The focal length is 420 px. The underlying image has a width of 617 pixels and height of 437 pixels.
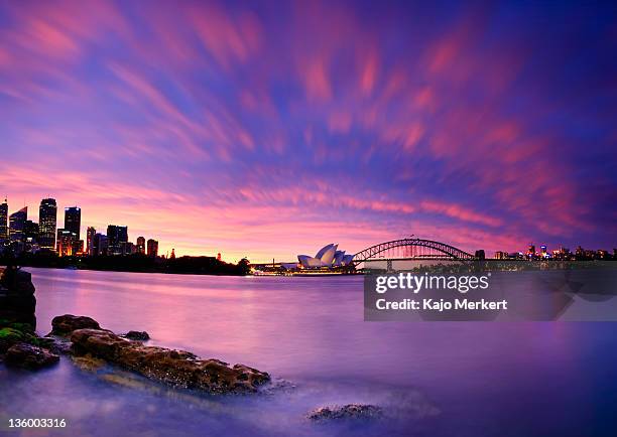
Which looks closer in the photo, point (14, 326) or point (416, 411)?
point (416, 411)

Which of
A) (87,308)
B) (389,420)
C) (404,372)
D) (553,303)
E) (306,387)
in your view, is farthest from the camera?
(553,303)

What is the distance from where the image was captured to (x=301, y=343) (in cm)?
2083

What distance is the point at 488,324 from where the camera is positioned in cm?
2881

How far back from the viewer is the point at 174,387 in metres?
10.5

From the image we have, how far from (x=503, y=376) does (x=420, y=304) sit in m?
39.1

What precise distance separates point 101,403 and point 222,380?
273 cm

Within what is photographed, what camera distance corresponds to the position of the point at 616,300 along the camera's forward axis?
54438 mm

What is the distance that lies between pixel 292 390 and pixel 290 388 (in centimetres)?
21

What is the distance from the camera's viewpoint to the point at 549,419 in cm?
1002

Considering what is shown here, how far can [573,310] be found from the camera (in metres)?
39.3

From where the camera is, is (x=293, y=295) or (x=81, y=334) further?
(x=293, y=295)

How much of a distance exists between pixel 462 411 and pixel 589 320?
2755cm

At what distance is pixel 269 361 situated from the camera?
16.5 meters

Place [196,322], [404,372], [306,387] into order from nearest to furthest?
[306,387] < [404,372] < [196,322]

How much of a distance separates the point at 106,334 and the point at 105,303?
100 feet

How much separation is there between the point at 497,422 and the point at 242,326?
19896mm

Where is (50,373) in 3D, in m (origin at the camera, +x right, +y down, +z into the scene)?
(-6.99, 4.20, 11.41)

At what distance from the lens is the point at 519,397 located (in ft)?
38.4

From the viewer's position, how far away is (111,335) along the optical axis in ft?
46.1

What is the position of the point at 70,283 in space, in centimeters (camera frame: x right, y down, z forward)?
(-4406, 1202, 7769)

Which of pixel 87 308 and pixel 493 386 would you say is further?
pixel 87 308

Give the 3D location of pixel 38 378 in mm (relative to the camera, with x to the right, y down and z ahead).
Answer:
(-7046, 4175, 10984)
